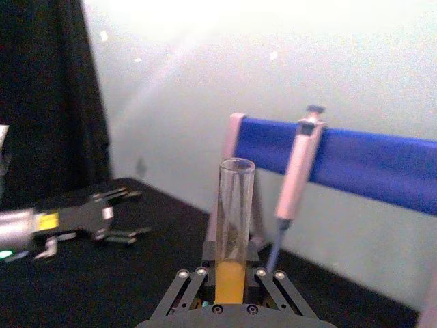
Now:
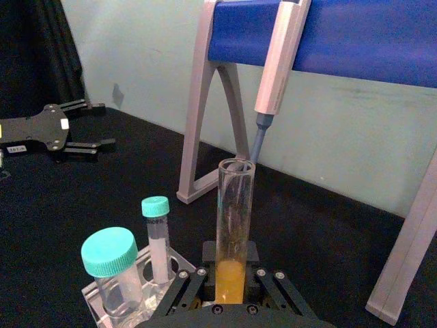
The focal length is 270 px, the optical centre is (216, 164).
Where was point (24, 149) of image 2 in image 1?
[73, 236]
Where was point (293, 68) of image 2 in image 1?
[309, 181]
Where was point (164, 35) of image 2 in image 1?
[190, 125]
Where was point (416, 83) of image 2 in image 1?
[413, 208]
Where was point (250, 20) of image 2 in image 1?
[271, 136]
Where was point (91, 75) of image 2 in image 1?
[118, 148]
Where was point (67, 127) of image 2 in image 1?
[110, 216]
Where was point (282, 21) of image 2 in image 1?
[299, 148]
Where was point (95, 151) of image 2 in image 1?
[132, 240]
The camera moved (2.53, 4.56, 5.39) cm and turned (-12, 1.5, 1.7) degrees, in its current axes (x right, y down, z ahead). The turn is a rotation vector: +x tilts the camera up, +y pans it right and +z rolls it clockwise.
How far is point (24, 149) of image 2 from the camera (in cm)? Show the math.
Match in image 1: (73, 236)
Lens distortion: small
Without the rotation = (73, 236) rotated by (12, -1.5, -1.7) degrees = (70, 183)
Shift in x = 70 - 24 = 46 px
Pixels from centre = 70 - 216 = -146 px
Depth = (focal length * move right - pixels from centre * move ahead) / shift = (270 * 2.53 - (-146) * 5.39) / 46 = (683.1 - (-786.94)) / 46 = 1470.04 / 46 = 32.0 cm
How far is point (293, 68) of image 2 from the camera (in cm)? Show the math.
Match in image 1: (309, 181)
Lens distortion: small
Without the rotation = (309, 181) rotated by (12, -1.5, -1.7) degrees = (302, 122)
Shift in y = 122 - 68 = 54 px
Pixels from centre = 122 - 164 = -42 px
Depth = (focal length * move down - pixels from centre * move ahead) / shift = (270 * 4.56 - (-42) * 5.39) / 54 = (1231.2 - (-226.38)) / 54 = 1457.58 / 54 = 27.0 cm
